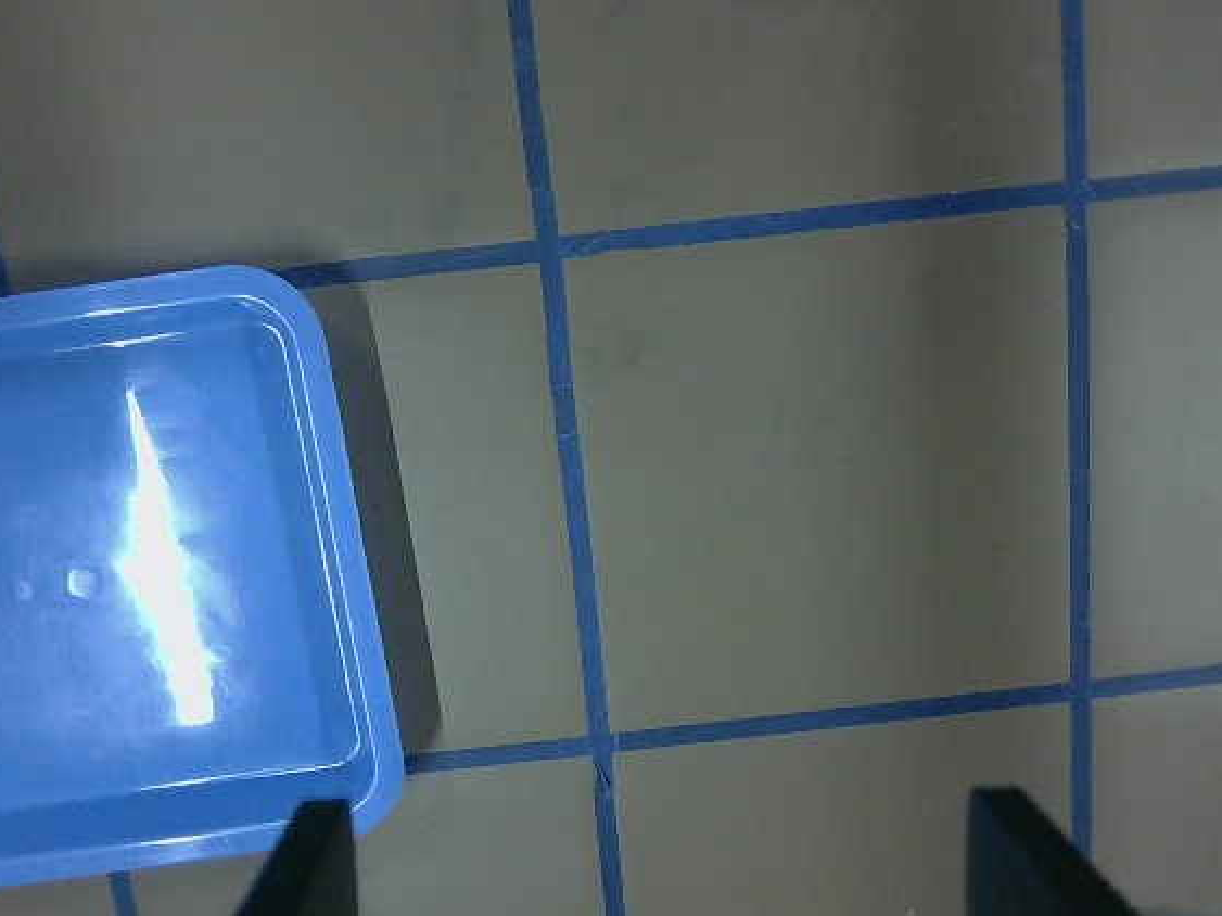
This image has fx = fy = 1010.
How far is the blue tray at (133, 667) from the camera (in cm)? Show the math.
Actual size: about 26.3 cm
Opposite edges: (68, 290), (146, 864)
Size in pixels = sqrt((146 - 68)^2 + (864 - 290)^2) = 579 px
Depth = focal length * actual size / size in pixels = 1010 * 26.3 / 579 = 45.9 cm
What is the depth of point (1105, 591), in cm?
48.6
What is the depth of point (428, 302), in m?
0.45
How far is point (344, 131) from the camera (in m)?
0.44
